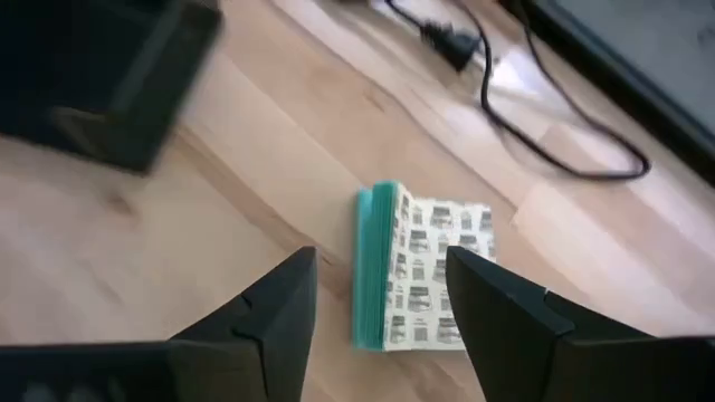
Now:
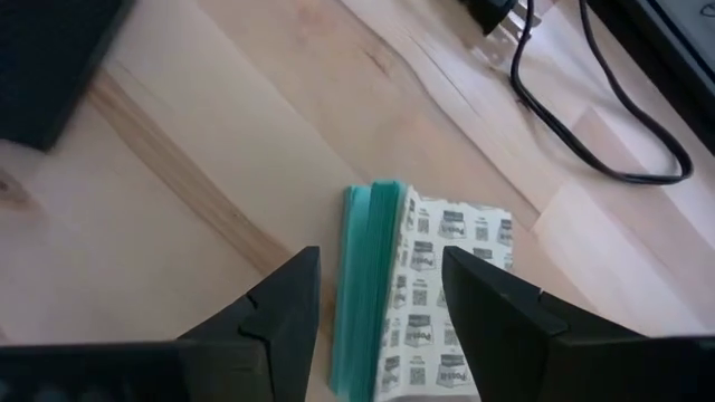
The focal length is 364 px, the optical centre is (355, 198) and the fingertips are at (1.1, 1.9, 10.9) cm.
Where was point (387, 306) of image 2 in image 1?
[389, 277]
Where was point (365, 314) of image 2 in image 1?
[375, 284]
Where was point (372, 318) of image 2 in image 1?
[380, 286]
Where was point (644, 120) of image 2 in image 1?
[603, 130]
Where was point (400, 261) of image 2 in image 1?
[399, 242]
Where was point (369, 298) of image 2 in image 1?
[375, 274]
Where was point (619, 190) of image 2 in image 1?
[586, 186]
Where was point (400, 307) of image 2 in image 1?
[402, 278]
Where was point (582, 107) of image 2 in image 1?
[547, 123]
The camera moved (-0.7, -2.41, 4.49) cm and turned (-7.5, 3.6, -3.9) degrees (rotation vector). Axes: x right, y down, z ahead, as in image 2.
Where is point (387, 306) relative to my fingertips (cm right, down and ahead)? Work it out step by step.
Match in image 1: (389, 277)
Lens distortion: small
With the camera's turn undone = (389, 277) rotated by (7.5, -3.6, 3.9) degrees = (362, 229)
Parallax in y = 229 - 306 = -77 px
Pixels from centre = 229 - 198 = 31 px
Depth = (focal length * move down - pixels from centre * move ahead) / parallax = (364 * (-2.41) - 31 * 4.49) / (-77) = (-877.24 - 139.19) / (-77) = -1016.43 / (-77) = 13.2 cm
Right of the camera = (x - centre x) * depth / focal length = (387 - 355) * 13.2 / 364 = 1.2 cm
Down from the camera = (y - centre y) * depth / focal length = (306 - 198) * 13.2 / 364 = 3.9 cm
Offset = (right, down, depth) - fingertips = (1.2, 3.9, 13.2) - (1.1, 1.9, 10.9) = (0.1, 2.0, 2.3) cm
Between the fingers? no
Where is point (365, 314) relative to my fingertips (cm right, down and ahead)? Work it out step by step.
Match in image 1: (375, 284)
Lens distortion: small
With the camera's turn undone = (375, 284) rotated by (7.5, -3.6, 3.9) degrees = (348, 235)
Parallax in y = 235 - 314 = -79 px
Pixels from centre = 235 - 198 = 37 px
Depth = (focal length * move down - pixels from centre * move ahead) / parallax = (364 * (-2.41) - 37 * 4.49) / (-79) = (-877.24 - 166.13) / (-79) = -1043.37 / (-79) = 13.2 cm
Right of the camera = (x - centre x) * depth / focal length = (365 - 355) * 13.2 / 364 = 0.4 cm
Down from the camera = (y - centre y) * depth / focal length = (314 - 198) * 13.2 / 364 = 4.2 cm
Offset = (right, down, depth) - fingertips = (0.4, 4.2, 13.2) - (1.1, 1.9, 10.9) = (-0.7, 2.3, 2.3) cm
Between the fingers? no
